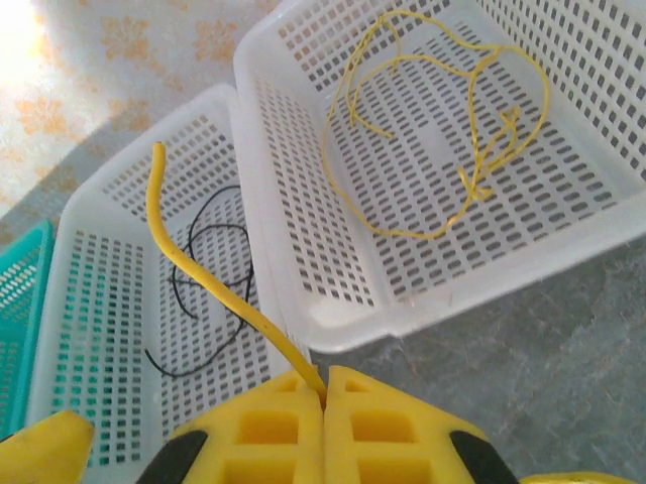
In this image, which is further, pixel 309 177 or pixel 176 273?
pixel 176 273

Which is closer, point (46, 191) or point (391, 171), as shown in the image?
point (391, 171)

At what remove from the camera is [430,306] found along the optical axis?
7.84 inches

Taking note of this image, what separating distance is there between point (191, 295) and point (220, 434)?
15.72 inches

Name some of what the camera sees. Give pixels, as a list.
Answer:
- black cable (249, 264)

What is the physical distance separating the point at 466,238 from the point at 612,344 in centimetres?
11.5

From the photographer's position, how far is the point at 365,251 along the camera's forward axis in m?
0.345

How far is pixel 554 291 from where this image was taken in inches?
10.64

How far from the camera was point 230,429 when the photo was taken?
0.065m

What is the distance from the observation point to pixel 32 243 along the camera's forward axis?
47.5cm

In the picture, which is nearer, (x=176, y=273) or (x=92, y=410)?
(x=92, y=410)

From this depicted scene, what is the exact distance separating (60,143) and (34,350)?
0.864 ft

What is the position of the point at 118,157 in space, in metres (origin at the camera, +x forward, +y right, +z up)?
(0.437, -0.232, 0.090)

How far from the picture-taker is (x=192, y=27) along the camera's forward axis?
0.435m

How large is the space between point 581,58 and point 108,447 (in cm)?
50.3

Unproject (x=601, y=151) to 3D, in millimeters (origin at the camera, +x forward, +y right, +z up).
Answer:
(280, 196, 62)

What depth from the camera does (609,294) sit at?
254 mm

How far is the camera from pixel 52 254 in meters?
0.425
